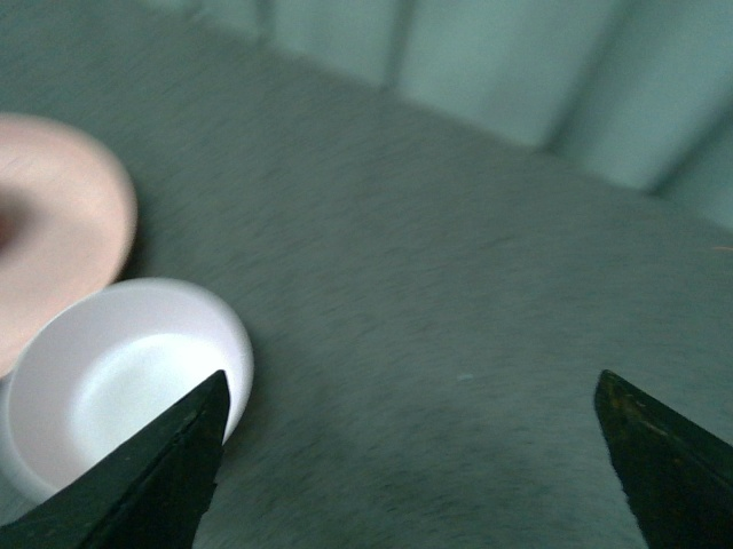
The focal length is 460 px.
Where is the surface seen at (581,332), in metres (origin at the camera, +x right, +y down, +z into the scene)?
(0.167, 0.041, 0.353)

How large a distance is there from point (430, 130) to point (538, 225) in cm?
14.6

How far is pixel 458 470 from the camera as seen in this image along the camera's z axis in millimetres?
283

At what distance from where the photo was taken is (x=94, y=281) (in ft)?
1.02

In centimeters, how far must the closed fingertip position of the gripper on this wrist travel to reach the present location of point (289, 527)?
20.0

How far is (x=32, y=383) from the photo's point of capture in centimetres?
25.5

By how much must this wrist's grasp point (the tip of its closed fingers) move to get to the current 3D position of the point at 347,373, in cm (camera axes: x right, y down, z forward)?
(-2.1, 4.1, 20.8)

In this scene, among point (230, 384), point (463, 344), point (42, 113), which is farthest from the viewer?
point (42, 113)

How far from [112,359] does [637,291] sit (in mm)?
403

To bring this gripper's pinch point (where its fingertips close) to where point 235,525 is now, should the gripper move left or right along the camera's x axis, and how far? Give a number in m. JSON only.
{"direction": "left", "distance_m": 0.081}

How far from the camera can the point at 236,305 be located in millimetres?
326

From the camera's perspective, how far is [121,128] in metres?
0.41

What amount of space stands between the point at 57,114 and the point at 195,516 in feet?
1.48

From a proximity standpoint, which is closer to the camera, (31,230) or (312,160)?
(31,230)

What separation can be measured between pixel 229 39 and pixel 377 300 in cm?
35.6

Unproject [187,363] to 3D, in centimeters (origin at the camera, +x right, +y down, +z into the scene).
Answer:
(-11.5, 5.3, 29.1)

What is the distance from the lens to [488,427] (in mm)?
302

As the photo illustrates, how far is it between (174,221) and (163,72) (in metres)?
0.20

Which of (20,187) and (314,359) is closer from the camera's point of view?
(314,359)

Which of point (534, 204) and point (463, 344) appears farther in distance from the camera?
point (534, 204)

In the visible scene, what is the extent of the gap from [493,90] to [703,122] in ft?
0.60

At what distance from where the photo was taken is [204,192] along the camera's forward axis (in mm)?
379

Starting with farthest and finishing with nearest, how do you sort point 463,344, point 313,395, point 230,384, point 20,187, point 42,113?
1. point 42,113
2. point 20,187
3. point 463,344
4. point 313,395
5. point 230,384

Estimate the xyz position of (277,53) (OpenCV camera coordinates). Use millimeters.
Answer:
(-97, -247, 493)

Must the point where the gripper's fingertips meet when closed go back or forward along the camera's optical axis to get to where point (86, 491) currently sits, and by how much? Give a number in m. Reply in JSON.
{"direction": "back", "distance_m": 0.035}

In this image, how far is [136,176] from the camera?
379 millimetres

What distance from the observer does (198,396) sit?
0.09m
